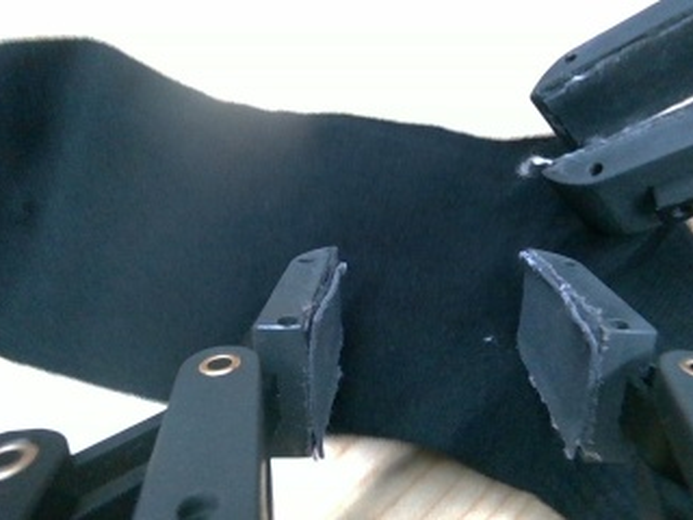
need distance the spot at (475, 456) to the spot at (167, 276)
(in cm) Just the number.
7.7
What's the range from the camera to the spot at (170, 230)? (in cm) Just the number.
11.6
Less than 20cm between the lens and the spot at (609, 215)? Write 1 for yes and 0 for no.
1
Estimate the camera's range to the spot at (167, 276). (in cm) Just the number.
10.9
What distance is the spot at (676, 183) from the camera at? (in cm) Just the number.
8.4
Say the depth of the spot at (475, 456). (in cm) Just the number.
9.5
